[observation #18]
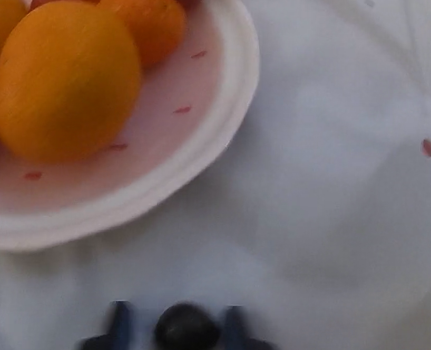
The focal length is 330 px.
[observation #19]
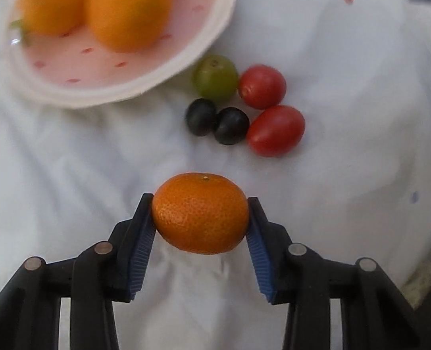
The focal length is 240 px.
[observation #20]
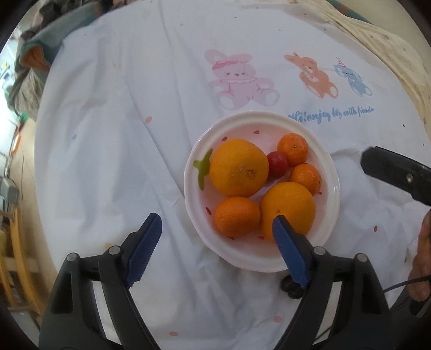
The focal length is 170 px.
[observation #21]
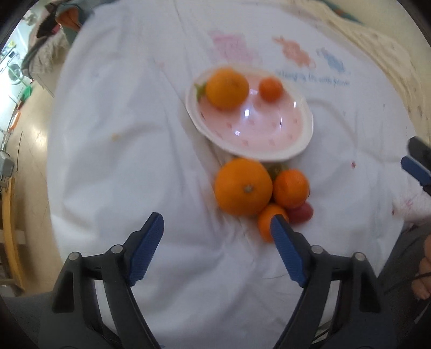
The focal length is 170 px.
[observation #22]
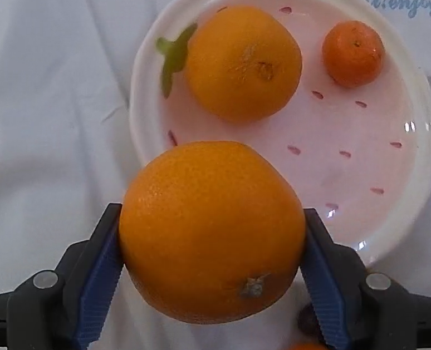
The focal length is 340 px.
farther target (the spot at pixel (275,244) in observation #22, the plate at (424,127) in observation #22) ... The plate at (424,127) in observation #22.
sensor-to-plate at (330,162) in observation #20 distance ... 18.9 centimetres.
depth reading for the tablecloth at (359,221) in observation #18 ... 14.1 centimetres.
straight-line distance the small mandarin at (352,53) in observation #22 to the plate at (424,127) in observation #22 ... 7.4 centimetres.
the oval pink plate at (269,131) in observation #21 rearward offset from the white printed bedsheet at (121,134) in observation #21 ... 5.4 centimetres.
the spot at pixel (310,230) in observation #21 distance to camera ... 18.4 centimetres.
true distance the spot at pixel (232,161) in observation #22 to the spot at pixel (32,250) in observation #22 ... 12.1 centimetres.
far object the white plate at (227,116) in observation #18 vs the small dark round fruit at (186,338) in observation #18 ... The white plate.
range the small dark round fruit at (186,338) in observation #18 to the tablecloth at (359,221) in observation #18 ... 9.3 centimetres.
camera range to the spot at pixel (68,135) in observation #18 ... 9.9 centimetres.
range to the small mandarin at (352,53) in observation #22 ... 19.1 centimetres.
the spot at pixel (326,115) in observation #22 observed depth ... 21.6 centimetres.
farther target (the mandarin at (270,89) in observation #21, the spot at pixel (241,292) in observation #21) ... The mandarin at (270,89) in observation #21.
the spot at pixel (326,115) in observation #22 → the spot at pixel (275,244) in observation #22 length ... 14.5 centimetres.
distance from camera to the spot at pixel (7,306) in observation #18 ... 10.1 centimetres.
